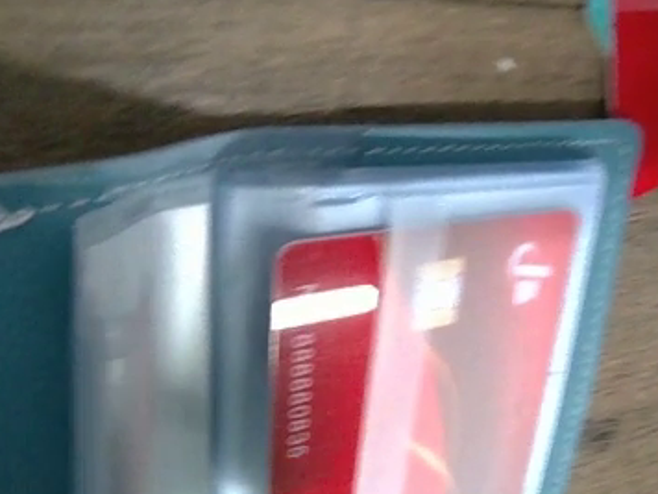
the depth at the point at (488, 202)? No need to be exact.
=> around 0.11 m
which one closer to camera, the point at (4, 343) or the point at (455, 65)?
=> the point at (4, 343)
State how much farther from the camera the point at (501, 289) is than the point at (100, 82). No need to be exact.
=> around 0.02 m
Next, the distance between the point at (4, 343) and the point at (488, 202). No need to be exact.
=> around 0.07 m
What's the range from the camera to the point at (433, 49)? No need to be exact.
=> around 0.11 m
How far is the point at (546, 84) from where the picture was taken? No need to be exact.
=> around 0.12 m
